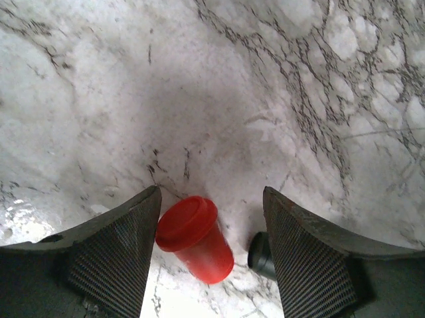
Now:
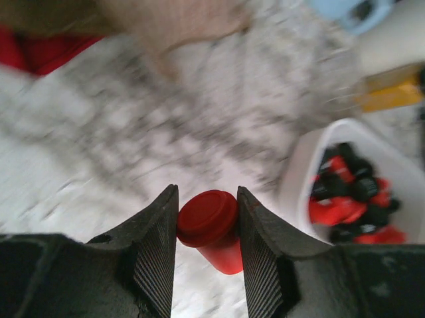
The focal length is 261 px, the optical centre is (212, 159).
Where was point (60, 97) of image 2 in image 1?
out of view
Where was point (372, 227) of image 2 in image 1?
out of view
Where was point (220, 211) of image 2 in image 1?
moved
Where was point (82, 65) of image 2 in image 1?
out of view
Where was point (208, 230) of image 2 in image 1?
moved
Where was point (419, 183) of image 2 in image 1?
out of view
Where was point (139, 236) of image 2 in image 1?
on the gripper
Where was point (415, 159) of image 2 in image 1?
out of view
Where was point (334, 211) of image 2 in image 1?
out of view
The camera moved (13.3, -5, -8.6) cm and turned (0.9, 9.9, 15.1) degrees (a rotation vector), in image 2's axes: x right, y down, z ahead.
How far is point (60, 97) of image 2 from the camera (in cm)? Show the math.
Same point in image 1: out of view, so can't triangulate
Depth ≈ 25.0 cm
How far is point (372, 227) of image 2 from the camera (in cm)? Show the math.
Same point in image 1: out of view, so can't triangulate
Depth ≈ 35.5 cm
